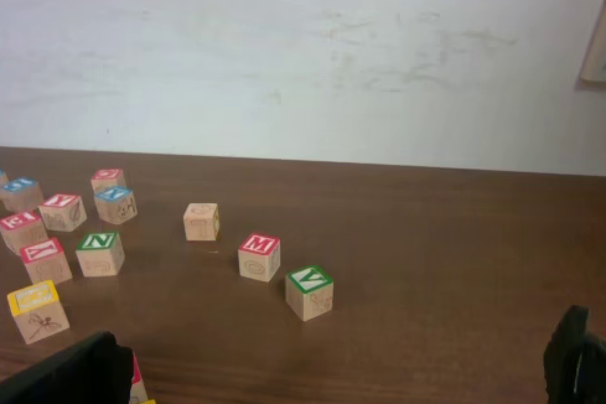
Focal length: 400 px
1. If you subtract the horizontal image position of the block at pixel 259,249 from that of the wooden cube at pixel 36,307, measured from the left edge, is the result positive? Return JSON.
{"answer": "no"}
2. After the block at pixel 259,249 and the wooden cube at pixel 36,307 trade places, the block at pixel 259,249 ends up on which side of where it started in the image, left or right? Return JSON.
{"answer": "left"}
